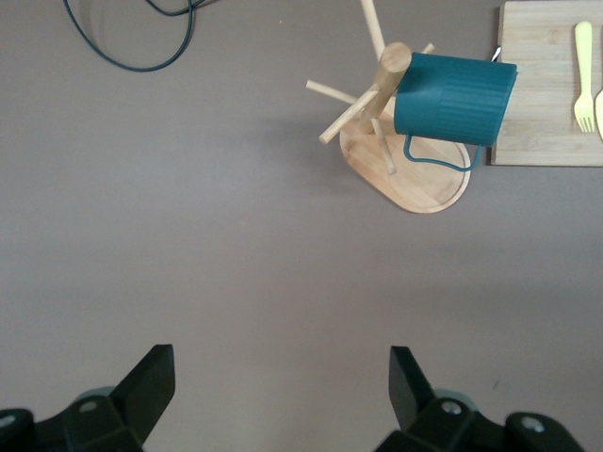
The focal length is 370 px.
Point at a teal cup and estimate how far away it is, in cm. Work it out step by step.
Location: (450, 99)
Edges: (395, 98), (501, 121)
Span in pixels = √((501 - 395)² + (121 - 98)²) = 108 px
True span ≈ 9.9 cm
Distance from the camera = focal length × true span / span in pixels = 370 × 9.9 / 108 = 33.9 cm
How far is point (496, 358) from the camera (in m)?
0.595
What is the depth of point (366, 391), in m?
0.615
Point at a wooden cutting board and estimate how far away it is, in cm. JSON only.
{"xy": [541, 136], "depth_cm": 54.8}
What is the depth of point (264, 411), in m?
0.632
